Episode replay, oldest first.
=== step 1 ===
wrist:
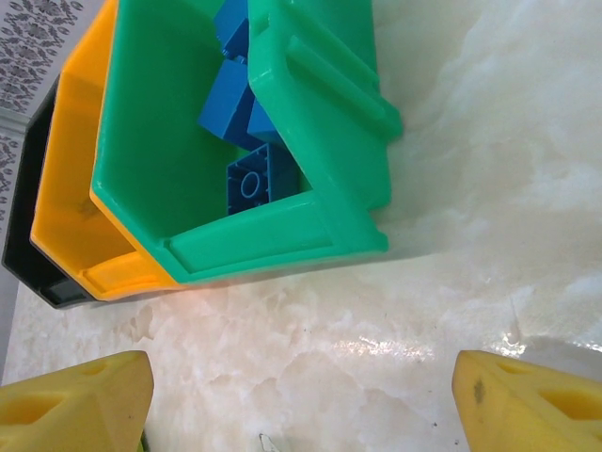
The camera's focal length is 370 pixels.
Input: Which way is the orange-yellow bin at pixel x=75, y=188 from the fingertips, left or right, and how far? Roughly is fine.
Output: 17 centimeters to the left.
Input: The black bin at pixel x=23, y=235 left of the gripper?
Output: Yes.
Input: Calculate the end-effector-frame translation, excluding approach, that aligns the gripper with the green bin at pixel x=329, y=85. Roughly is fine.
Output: 1 centimeter to the right, then 6 centimeters up.
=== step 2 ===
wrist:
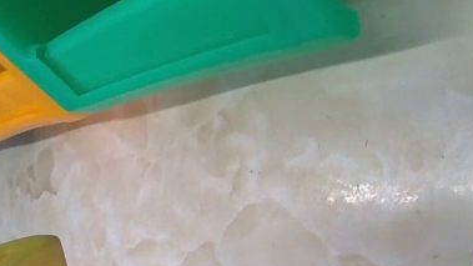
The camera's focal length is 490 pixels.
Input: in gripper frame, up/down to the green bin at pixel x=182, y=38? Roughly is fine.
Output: 3 centimeters up.
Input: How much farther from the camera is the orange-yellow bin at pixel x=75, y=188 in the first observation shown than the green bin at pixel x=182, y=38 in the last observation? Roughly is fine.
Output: 15 centimeters.
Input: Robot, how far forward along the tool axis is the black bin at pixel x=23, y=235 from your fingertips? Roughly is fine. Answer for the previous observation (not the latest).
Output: 24 centimeters.
